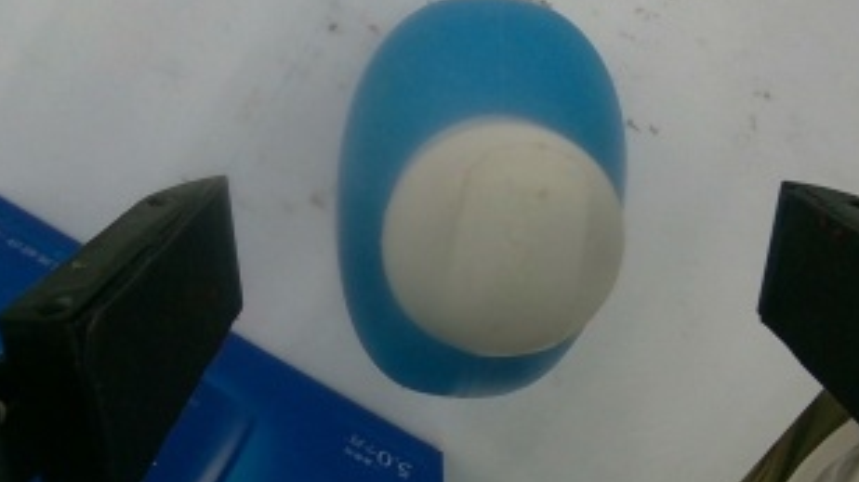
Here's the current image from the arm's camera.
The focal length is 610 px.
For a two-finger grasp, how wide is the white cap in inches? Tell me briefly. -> Just about 1.3 in.
